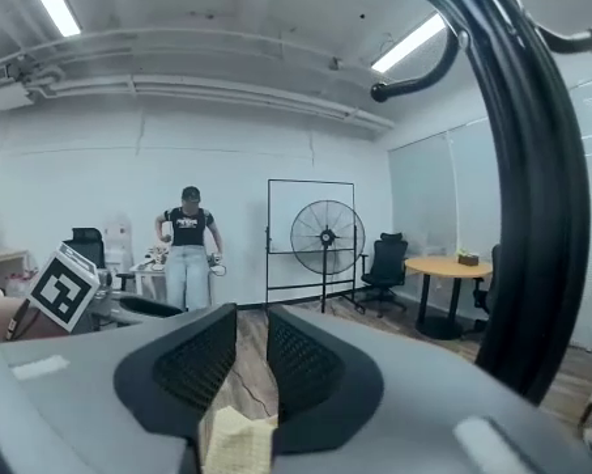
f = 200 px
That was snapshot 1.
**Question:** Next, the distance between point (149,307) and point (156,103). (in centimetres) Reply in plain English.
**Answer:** It's about 285 centimetres.

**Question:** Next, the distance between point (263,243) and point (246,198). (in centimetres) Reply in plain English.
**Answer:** They're about 62 centimetres apart.

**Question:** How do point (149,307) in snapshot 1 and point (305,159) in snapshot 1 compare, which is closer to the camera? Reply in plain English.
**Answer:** Point (149,307) in snapshot 1 is nearer.

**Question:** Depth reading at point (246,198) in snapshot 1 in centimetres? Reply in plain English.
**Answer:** That's 242 centimetres.

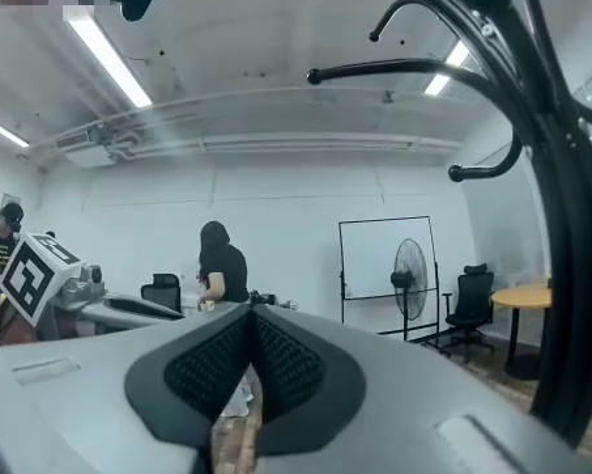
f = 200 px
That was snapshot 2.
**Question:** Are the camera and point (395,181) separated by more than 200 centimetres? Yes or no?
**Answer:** yes

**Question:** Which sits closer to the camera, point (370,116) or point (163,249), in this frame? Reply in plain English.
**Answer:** That's point (163,249).

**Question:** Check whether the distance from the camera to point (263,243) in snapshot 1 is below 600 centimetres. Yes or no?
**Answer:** yes

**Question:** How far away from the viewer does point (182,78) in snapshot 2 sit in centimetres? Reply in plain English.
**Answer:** Point (182,78) in snapshot 2 sits about 182 centimetres away.

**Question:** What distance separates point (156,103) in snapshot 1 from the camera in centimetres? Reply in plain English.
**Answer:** Looks like 178 centimetres.

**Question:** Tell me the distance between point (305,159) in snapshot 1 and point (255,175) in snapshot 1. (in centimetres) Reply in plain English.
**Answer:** My estimate is 81 centimetres.

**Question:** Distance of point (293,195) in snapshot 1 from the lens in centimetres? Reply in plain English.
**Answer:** The camera is 237 centimetres from point (293,195) in snapshot 1.

